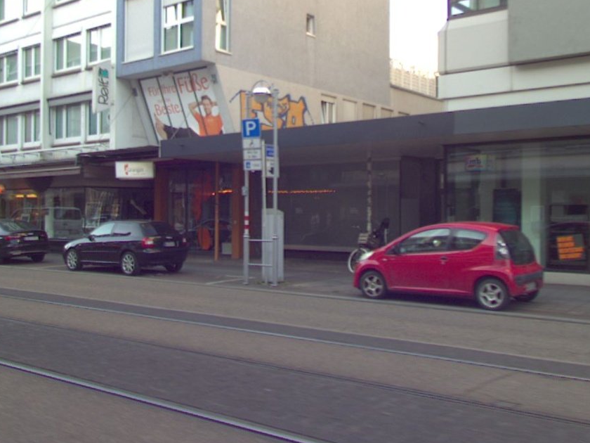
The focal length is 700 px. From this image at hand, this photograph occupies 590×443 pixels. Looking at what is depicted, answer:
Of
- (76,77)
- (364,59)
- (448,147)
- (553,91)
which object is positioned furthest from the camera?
(364,59)

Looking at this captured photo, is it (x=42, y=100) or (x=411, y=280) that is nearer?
(x=411, y=280)

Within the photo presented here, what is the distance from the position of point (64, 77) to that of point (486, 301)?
2061 cm

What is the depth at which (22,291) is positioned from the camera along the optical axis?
46.0ft

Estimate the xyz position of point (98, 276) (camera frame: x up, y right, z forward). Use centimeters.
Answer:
(-143, -522, 1827)

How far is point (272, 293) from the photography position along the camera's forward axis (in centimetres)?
1477

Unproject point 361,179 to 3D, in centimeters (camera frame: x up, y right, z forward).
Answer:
(126, 200, 2172)

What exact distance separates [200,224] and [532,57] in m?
15.1

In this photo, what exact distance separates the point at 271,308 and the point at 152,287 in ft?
13.8

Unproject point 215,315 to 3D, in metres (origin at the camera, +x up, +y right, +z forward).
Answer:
(-1.42, -1.27, 10.93)

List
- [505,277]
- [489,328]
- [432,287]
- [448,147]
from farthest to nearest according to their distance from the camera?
[448,147]
[432,287]
[505,277]
[489,328]

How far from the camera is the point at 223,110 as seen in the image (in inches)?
910

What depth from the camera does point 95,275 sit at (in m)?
18.7

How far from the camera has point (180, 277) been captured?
59.0 ft

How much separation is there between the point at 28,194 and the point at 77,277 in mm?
14636

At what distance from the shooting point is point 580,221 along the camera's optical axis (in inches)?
741

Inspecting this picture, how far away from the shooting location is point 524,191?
16526mm

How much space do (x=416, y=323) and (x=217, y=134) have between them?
14.7 metres

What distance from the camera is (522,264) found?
1243 centimetres

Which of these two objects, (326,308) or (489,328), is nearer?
(489,328)

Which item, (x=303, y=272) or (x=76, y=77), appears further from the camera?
(x=76, y=77)

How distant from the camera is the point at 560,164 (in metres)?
19.2

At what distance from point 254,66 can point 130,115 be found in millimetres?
4973
